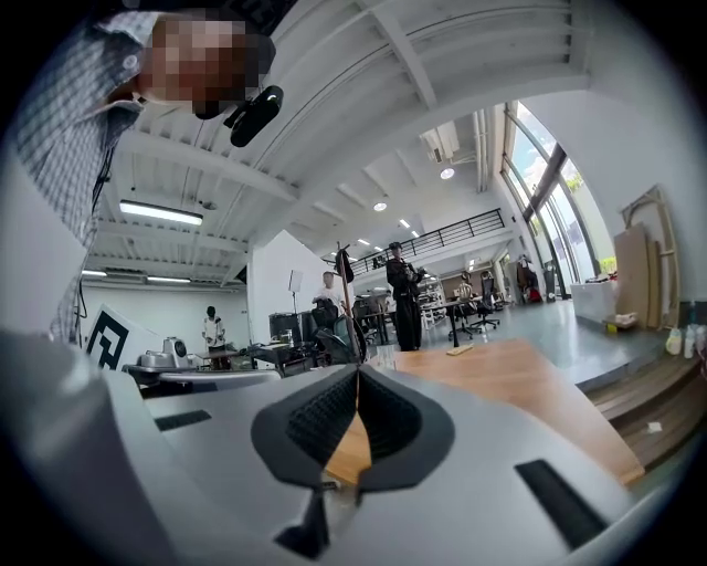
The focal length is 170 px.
- depth to pixel (344, 273) (feet): 4.5
- pixel (343, 356) z distance from camera (feet): 3.7
- pixel (498, 249) → pixel (499, 384) length (feet): 20.3
